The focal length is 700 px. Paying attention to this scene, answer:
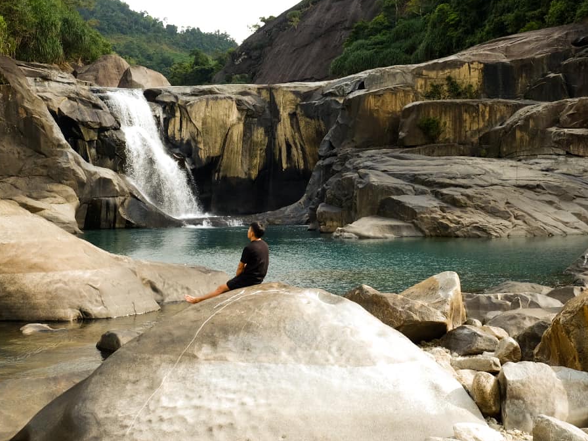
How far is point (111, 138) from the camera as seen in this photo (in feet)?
107

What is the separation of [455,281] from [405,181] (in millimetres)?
19353

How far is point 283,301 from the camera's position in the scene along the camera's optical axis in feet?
19.0

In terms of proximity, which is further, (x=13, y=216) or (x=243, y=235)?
(x=243, y=235)

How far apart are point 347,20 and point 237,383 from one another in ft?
206

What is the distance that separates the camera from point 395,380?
5.33 metres

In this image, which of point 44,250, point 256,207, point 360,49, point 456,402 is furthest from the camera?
point 360,49

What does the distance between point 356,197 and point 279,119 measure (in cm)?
1042

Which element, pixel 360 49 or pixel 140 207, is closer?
pixel 140 207

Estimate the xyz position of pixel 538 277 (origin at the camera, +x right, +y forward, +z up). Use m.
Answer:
(5.42, 16.07, -1.26)

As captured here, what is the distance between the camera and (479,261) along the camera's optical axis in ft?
62.9

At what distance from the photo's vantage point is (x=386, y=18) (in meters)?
56.5

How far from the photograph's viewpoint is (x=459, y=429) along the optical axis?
4.87m

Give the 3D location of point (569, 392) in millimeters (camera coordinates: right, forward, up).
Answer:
(2106, 5564, -1316)

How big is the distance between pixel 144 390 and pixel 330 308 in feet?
5.46

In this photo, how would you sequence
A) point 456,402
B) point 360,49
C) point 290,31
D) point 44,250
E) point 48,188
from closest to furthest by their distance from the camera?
1. point 456,402
2. point 44,250
3. point 48,188
4. point 360,49
5. point 290,31

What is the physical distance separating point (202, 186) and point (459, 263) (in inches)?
828

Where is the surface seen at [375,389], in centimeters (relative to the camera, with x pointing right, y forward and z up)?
(58, 519, -123)

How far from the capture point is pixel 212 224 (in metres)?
33.4

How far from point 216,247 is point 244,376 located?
59.0ft

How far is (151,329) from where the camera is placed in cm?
577

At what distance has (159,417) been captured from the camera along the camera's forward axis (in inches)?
188

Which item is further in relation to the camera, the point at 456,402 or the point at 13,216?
the point at 13,216
